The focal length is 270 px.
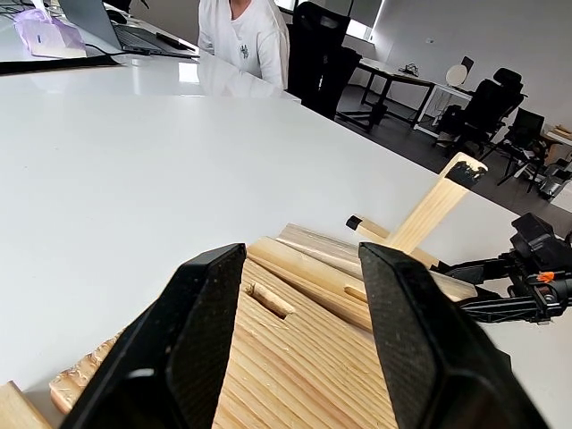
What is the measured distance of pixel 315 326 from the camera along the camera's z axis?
0.617ft

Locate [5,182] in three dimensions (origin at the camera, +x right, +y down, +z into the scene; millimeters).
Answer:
(-274, -47, 254)

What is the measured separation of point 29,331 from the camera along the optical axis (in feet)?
0.54

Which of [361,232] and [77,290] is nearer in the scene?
[77,290]

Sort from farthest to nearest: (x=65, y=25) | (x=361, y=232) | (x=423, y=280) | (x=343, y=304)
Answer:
1. (x=65, y=25)
2. (x=361, y=232)
3. (x=343, y=304)
4. (x=423, y=280)

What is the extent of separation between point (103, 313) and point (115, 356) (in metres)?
0.17

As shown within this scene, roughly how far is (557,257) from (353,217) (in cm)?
19.8

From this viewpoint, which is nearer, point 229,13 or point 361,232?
point 361,232

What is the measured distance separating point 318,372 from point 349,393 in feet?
0.07

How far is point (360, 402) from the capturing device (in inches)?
6.16

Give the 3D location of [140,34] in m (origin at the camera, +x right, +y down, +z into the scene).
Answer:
(-0.496, -0.640, 0.874)

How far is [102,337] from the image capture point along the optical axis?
17.5cm

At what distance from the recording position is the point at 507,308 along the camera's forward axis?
0.778 feet

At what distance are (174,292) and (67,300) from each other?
0.18 m

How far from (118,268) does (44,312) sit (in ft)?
0.17

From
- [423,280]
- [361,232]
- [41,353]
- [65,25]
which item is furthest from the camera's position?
[65,25]

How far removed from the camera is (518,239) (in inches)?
9.15

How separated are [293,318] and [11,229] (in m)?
0.24

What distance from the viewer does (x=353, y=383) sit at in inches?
6.44

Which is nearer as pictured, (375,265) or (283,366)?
(375,265)

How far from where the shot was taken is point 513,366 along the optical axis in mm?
241

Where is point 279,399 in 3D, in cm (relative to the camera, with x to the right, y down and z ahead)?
(-0.8, 9.1, 14.7)

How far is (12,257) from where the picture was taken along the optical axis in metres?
0.20
